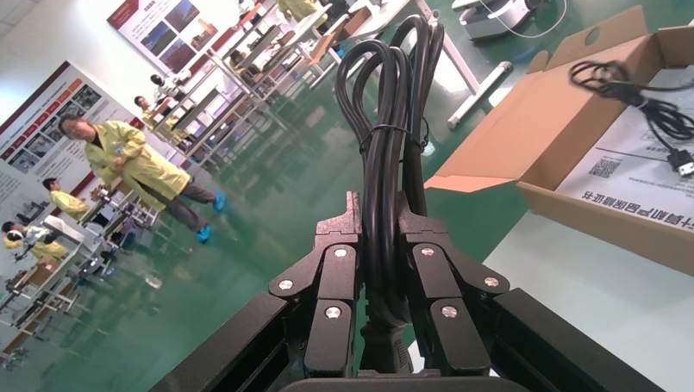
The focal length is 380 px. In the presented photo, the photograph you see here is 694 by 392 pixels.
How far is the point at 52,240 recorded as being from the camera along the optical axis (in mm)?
5526

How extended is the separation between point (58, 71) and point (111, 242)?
2.767m

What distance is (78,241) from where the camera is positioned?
554.3cm

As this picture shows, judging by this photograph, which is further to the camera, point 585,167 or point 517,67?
point 517,67

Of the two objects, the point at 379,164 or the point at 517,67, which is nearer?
the point at 379,164

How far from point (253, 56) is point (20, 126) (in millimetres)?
3789

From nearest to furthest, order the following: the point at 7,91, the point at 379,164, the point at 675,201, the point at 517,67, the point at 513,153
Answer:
the point at 379,164 < the point at 675,201 < the point at 513,153 < the point at 517,67 < the point at 7,91

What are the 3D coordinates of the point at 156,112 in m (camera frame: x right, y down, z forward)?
(-2.919, -1.282, 5.789)

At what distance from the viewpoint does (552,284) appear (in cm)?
34.6

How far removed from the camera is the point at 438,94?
87.93 inches

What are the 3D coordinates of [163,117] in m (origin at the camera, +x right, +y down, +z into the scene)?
(-2.829, -1.209, 5.821)

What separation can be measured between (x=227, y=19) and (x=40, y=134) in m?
3.468

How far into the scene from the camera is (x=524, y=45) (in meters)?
1.909

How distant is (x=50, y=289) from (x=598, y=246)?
7.030 metres

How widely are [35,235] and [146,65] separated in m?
3.057

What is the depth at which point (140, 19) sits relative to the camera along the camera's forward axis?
233.69 inches

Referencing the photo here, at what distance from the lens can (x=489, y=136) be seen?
535 millimetres

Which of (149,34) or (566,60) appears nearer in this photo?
(566,60)

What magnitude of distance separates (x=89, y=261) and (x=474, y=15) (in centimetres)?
602.9

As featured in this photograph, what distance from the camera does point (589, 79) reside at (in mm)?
425

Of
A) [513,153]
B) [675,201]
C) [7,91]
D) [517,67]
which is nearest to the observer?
[675,201]

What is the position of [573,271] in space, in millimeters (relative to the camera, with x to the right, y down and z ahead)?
(210, 70, 340)

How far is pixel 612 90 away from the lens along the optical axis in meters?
0.394
